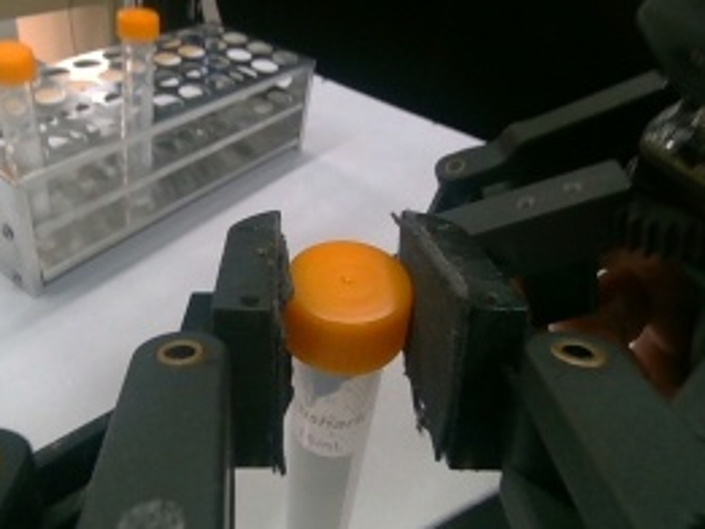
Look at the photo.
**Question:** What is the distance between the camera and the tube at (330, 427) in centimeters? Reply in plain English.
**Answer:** The estimated depth of the tube at (330, 427) from the camera is 11.4 cm.

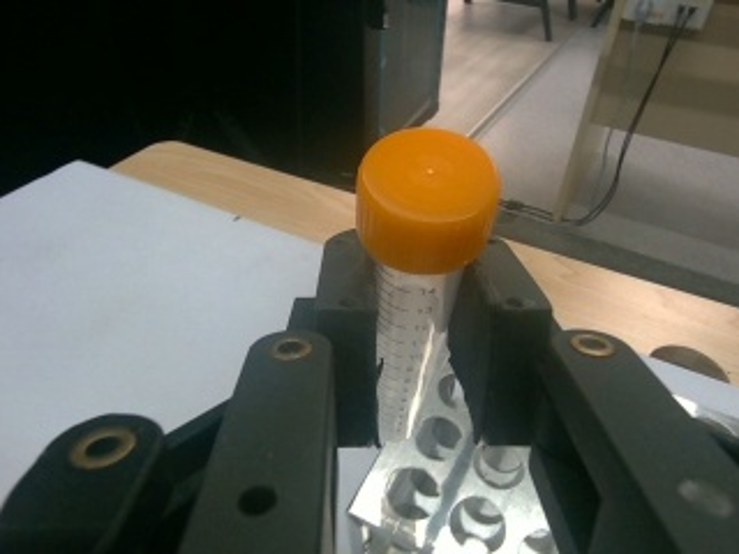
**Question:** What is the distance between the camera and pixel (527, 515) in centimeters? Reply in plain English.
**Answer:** The estimated depth of pixel (527, 515) from the camera is 16.5 cm.

